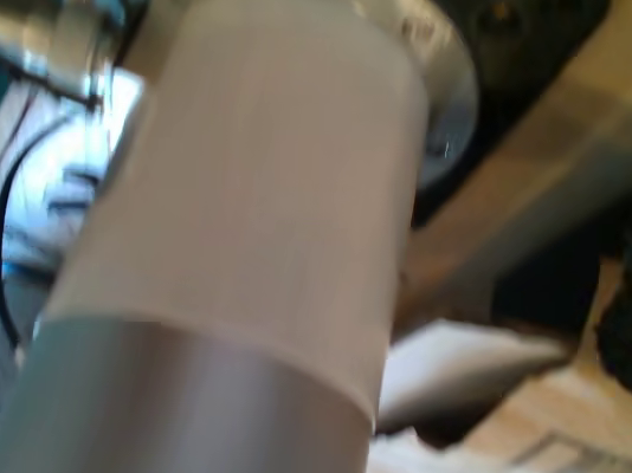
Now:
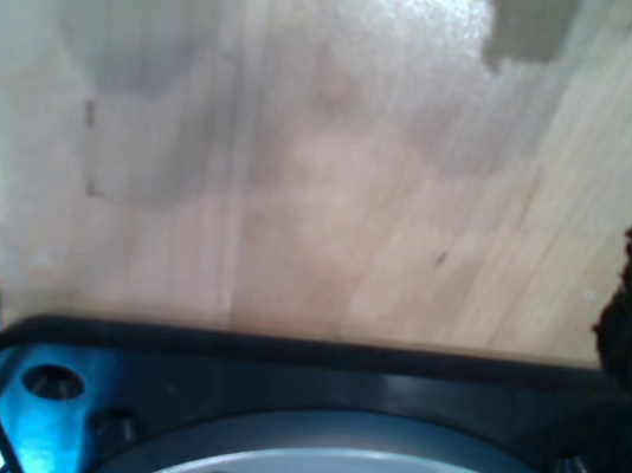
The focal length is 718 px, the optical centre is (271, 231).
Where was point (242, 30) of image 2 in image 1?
out of view
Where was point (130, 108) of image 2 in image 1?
out of view
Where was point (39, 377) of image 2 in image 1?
out of view
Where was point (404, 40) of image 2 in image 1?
out of view
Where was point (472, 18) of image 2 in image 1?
out of view
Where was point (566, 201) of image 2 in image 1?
out of view
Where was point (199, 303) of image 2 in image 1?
out of view
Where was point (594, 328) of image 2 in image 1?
out of view
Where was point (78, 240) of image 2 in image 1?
out of view
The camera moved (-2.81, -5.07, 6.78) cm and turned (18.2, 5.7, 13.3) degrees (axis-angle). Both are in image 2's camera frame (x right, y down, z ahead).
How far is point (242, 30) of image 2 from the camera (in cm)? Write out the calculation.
In image 1: out of view, so can't triangulate
Depth by eye ≈ 9.6 cm
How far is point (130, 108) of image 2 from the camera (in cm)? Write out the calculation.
In image 1: out of view, so can't triangulate
Depth by eye ≈ 10.4 cm
